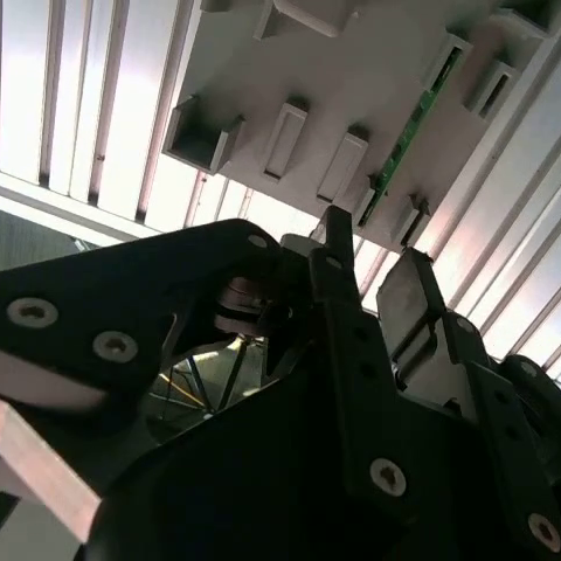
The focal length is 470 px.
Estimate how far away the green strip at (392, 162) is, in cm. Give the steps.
Physical size ≈ 13.5 cm
Edges: (359, 225), (455, 47)
Size in the image = √((455 - 359)² + (225 - 47)²) = 202 px
Distance = focal length · physical size / size in the image = 470 · 13.5 / 202 = 31.4 cm
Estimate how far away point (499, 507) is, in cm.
7.0
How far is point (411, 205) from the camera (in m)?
0.345
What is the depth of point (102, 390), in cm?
6.5
